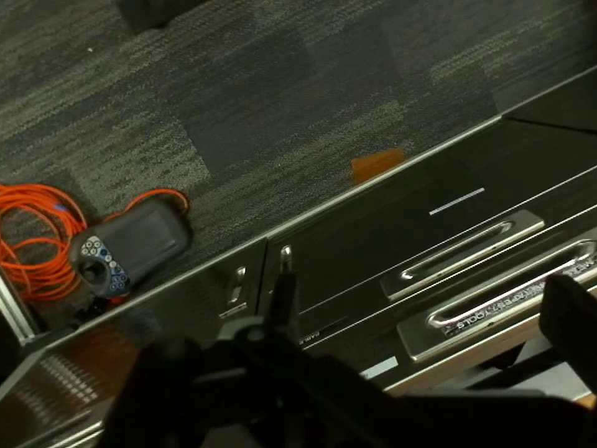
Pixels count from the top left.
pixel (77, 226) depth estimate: 1.18 meters.
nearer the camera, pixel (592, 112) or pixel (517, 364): Pixel (517, 364).
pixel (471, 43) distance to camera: 1.05 meters.
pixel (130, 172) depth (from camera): 1.16 meters.
